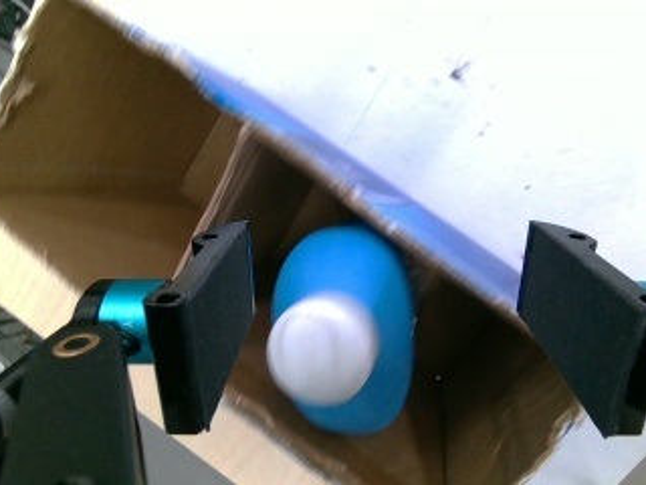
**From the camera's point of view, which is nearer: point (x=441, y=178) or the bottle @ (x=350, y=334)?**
The bottle @ (x=350, y=334)

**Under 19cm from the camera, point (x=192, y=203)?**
Nope

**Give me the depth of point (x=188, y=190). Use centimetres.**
35.3cm

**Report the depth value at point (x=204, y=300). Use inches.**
3.1in

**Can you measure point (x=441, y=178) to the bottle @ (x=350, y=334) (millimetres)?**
199mm

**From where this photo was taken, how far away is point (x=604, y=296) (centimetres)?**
7.5cm

